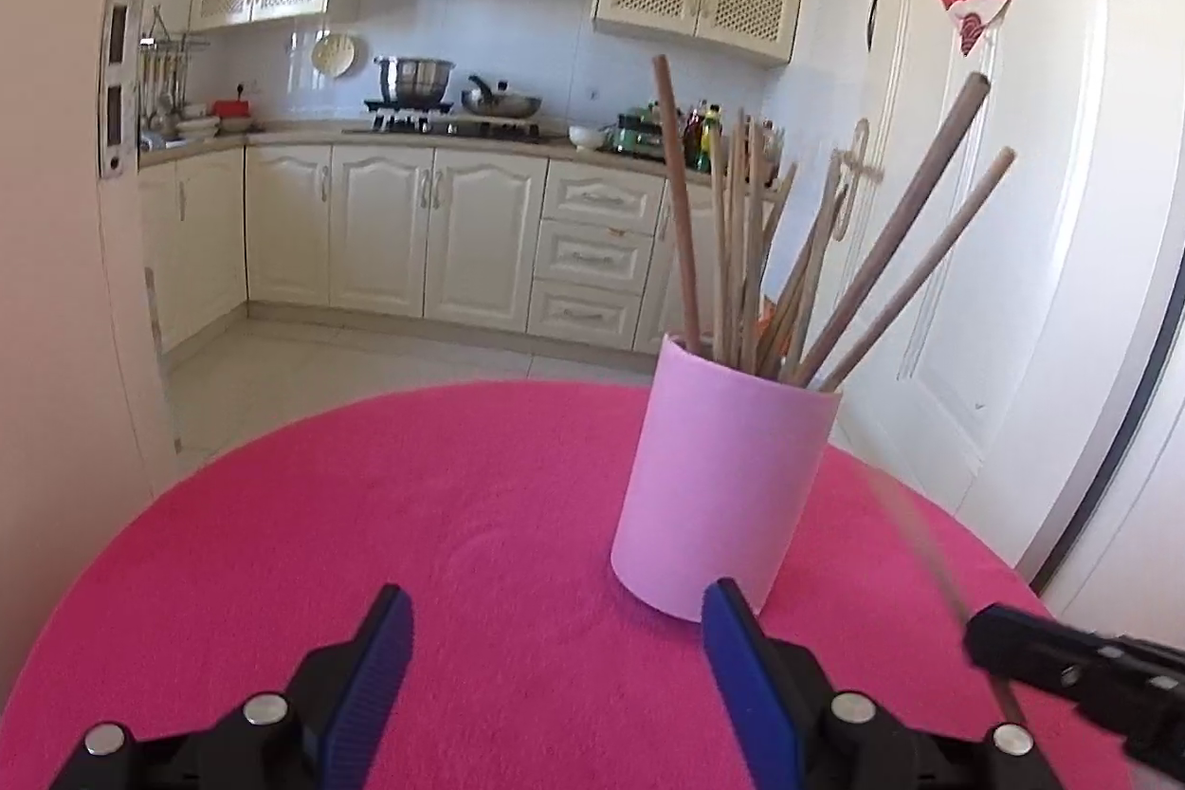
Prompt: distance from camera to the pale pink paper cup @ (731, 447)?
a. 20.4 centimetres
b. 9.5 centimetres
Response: a

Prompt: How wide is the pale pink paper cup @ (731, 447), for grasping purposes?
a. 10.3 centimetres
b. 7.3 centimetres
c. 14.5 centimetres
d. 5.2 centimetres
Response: b

